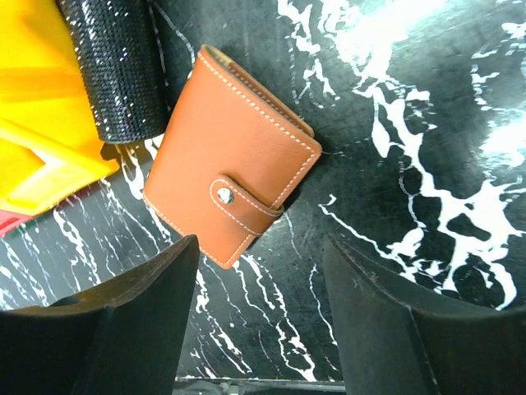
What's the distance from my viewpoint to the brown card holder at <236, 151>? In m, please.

Around 0.163 m.

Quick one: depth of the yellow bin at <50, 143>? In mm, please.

Around 171 mm.

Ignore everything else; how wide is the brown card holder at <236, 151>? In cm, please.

Approximately 7.8 cm.

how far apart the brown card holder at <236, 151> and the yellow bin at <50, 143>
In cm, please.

Best guess: 10.1 cm.

